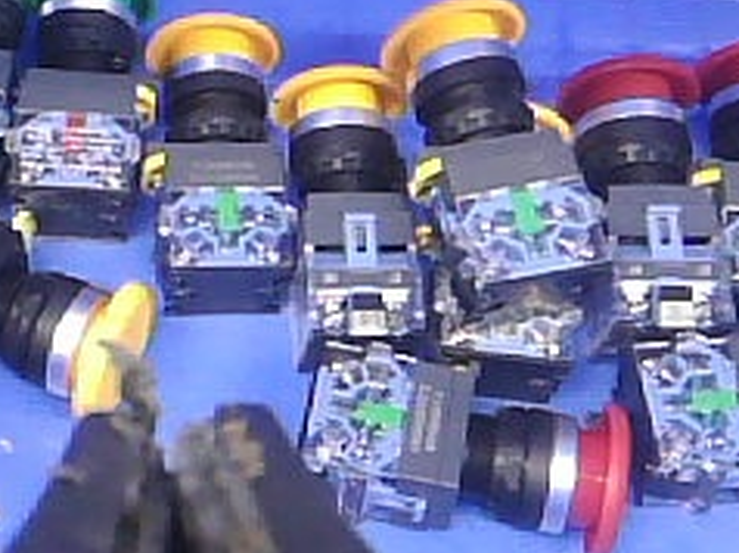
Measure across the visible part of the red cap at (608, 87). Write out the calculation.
Actual size ≈ 3.5 cm
Opposite edges: (560, 94), (693, 76)
Apparent size = sqrt((693 - 560)^2 + (94 - 76)^2) = 134 px
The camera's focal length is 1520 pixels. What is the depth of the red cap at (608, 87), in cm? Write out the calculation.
Distance = focal length * actual size / apparent size = 1520 * 3.5 / 134 = 39.7 cm
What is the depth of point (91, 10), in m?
0.43
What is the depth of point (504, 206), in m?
0.37
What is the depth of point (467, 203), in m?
0.37
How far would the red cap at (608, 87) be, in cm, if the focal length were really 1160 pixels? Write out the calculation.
Distance = focal length * actual size / apparent size = 1160 * 3.5 / 134 = 30.3 cm
